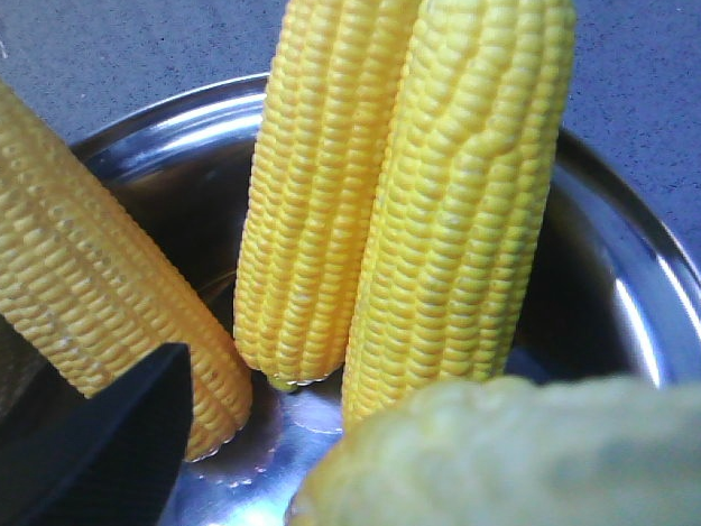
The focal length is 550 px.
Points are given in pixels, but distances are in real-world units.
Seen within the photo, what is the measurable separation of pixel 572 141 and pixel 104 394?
14.0 cm

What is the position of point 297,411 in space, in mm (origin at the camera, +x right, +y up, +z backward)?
(-21, -60, -229)

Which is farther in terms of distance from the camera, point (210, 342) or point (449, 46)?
point (210, 342)

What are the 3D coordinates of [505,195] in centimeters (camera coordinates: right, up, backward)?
(4.0, 1.8, -14.5)

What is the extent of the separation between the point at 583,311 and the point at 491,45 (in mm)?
83

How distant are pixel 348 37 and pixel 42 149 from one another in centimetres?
9.5

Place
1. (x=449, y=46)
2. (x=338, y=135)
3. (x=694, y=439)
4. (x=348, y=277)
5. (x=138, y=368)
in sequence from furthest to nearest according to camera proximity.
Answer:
(x=348, y=277)
(x=338, y=135)
(x=449, y=46)
(x=138, y=368)
(x=694, y=439)

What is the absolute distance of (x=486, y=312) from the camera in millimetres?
157

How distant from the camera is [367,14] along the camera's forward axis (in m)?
0.15

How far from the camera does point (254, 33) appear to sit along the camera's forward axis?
1.325 ft

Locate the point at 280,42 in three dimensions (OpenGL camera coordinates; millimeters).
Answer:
(-21, 66, -165)

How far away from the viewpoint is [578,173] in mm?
169

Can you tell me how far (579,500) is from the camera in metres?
0.07

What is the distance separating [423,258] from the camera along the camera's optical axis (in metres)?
0.16

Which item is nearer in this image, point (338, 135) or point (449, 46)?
point (449, 46)

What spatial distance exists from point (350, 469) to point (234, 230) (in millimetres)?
155

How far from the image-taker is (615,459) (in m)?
0.08

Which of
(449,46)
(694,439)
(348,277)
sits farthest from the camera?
(348,277)

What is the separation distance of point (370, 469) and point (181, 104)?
0.17 m

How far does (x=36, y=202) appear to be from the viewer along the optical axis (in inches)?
6.41

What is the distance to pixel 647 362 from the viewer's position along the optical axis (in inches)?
5.82

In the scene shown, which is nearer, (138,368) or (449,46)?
(138,368)

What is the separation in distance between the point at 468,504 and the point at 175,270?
0.488ft
